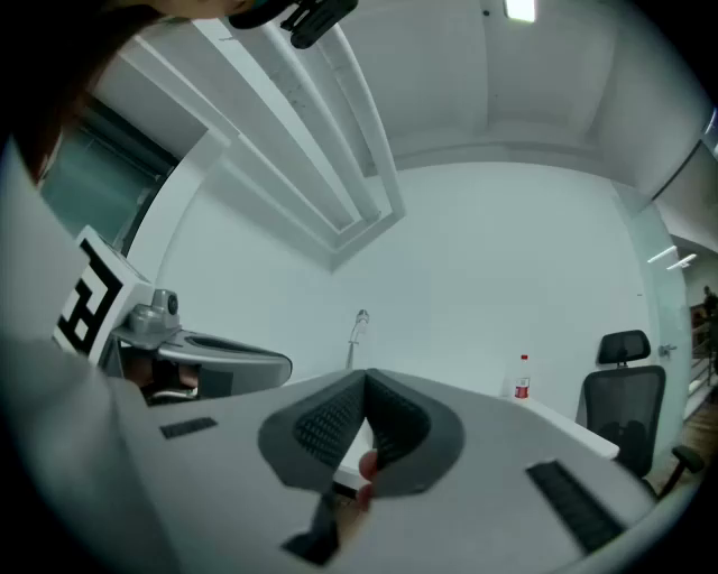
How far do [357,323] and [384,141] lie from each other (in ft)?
2.78

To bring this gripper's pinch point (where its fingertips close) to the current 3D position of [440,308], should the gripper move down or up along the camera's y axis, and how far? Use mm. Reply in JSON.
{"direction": "down", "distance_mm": 71}

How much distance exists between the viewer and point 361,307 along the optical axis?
40.81 inches

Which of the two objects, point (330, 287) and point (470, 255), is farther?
point (330, 287)

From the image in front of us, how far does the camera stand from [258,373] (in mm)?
106

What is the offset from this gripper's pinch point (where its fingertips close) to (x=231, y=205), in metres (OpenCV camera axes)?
(-0.551, -0.396, 0.471)

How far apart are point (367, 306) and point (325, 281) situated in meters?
0.34

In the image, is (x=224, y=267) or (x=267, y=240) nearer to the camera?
(x=224, y=267)

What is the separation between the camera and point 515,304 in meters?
0.70

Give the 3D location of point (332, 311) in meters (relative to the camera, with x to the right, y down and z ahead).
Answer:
(-0.197, 0.170, 1.112)

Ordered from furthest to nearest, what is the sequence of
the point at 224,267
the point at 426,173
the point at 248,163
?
1. the point at 426,173
2. the point at 248,163
3. the point at 224,267

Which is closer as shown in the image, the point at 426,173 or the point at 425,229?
the point at 425,229

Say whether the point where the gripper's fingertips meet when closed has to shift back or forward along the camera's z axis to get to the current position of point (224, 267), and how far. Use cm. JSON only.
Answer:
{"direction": "forward", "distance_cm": 45.5}

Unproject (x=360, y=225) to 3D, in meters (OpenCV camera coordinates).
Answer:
(-0.011, -0.453, 1.236)

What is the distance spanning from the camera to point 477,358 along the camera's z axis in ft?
2.32

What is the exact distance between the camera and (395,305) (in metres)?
0.96

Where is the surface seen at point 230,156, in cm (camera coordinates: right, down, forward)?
(-59.4, -58.5, 53.3)

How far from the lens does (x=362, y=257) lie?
1.14 m

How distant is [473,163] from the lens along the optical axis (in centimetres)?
100.5

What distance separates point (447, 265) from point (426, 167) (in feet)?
2.90

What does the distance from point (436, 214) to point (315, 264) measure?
0.86 meters

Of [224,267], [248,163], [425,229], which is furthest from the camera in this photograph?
[425,229]

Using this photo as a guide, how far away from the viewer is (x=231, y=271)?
586 mm

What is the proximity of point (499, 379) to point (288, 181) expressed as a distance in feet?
5.17

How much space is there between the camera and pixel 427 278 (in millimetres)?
926

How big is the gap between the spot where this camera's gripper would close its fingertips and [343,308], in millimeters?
988

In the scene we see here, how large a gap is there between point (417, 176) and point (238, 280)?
54.86 inches
